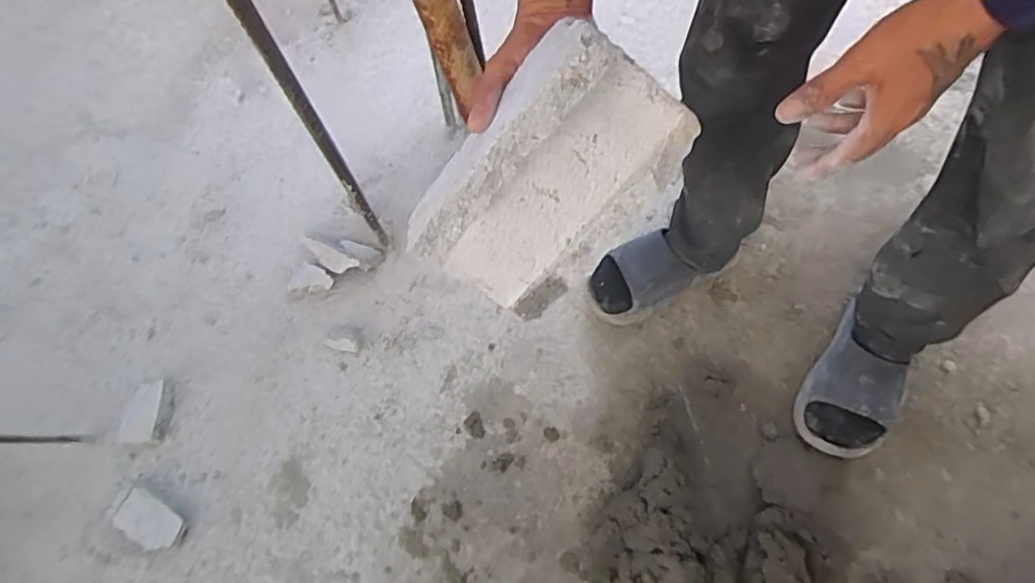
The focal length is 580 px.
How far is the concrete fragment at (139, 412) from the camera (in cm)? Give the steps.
Endpoints: (147, 383), (132, 444)
Real span ≈ 9.0 cm
Span in the image = √((147 − 132)² + (444 − 383)²) = 63 px
Distance from the camera = focal length × real span / span in the image = 580 × 9.0 / 63 = 82.9 cm
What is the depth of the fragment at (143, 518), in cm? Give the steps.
Endpoints: (122, 499), (179, 538)
Real span ≈ 9.0 cm
Span in the image = √((179 − 122)² + (538 − 499)²) = 69 px
Distance from the camera = focal length × real span / span in the image = 580 × 9.0 / 69 = 75.7 cm
